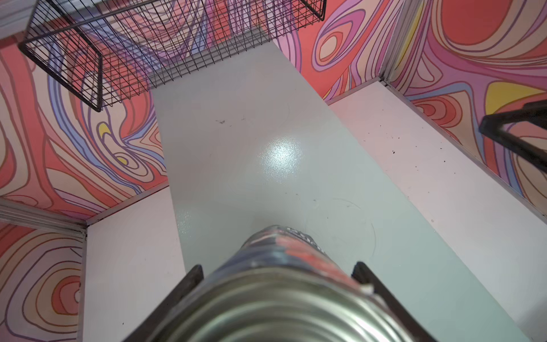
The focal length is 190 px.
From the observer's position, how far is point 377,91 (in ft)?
2.31

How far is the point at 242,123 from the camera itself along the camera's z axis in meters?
0.25

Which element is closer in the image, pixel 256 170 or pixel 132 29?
pixel 256 170

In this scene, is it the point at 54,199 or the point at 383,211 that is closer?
the point at 383,211

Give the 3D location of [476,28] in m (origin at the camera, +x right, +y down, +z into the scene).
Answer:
(0.493, -0.318, 0.468)

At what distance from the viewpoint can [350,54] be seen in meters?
0.63

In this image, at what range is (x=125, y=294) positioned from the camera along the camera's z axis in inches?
19.86

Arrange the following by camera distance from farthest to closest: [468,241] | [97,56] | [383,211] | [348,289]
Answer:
[468,241]
[97,56]
[383,211]
[348,289]

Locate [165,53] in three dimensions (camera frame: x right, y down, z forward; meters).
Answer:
(-0.239, -0.231, 0.414)

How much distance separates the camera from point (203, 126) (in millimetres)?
252

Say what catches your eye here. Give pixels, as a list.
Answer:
- dark tin (281, 289)

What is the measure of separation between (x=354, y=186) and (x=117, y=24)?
479 millimetres

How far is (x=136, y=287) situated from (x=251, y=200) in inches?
21.01

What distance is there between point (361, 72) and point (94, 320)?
3.511 feet

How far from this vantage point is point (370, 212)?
17.7 centimetres

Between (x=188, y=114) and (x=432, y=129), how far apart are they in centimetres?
70.5

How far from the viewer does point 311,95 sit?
0.826ft

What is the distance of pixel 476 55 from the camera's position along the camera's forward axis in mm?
490
